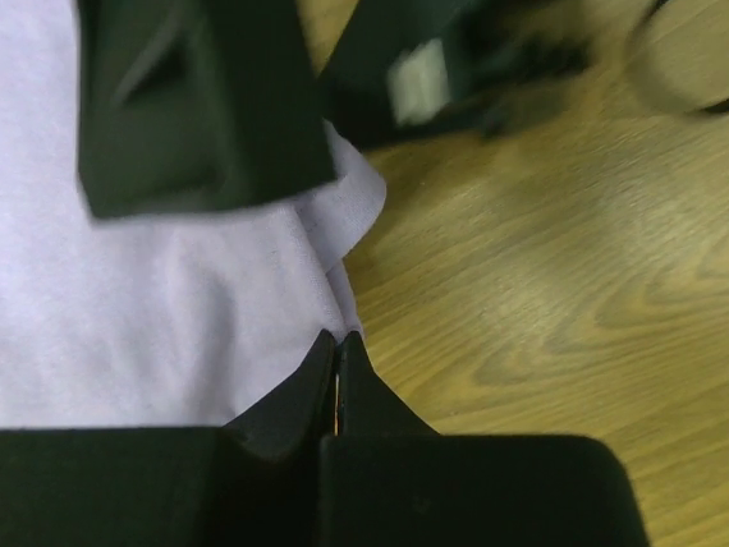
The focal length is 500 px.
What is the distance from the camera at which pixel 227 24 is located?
2.53 inches

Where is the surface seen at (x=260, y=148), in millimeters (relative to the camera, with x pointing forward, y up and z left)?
(68, 17, 14)

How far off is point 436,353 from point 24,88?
0.175m

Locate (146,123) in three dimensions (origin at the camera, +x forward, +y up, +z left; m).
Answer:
(0.086, 0.026, 0.038)

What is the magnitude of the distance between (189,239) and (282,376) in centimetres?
6.1

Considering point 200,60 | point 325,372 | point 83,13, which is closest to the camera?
point 200,60

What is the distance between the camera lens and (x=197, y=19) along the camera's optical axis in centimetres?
6.2

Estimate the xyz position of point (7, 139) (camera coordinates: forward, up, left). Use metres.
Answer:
(0.176, 0.047, 0.127)

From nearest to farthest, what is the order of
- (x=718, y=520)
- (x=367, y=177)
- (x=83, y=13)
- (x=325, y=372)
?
(x=83, y=13)
(x=325, y=372)
(x=367, y=177)
(x=718, y=520)

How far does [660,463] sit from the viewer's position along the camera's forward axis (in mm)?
195

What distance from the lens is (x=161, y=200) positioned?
0.093 m

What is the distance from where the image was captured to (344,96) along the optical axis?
0.160 metres

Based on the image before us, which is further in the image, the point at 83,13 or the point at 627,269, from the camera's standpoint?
the point at 627,269

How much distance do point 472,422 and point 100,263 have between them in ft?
0.503

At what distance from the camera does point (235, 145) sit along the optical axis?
66 millimetres

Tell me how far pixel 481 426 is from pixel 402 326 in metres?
0.051

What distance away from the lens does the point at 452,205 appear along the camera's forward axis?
18.5 centimetres

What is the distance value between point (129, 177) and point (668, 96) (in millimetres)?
176

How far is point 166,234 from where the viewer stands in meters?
0.185

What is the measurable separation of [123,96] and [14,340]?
0.465 feet

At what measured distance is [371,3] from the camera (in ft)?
0.465

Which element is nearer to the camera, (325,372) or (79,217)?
(325,372)

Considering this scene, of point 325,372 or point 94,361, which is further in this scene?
point 94,361
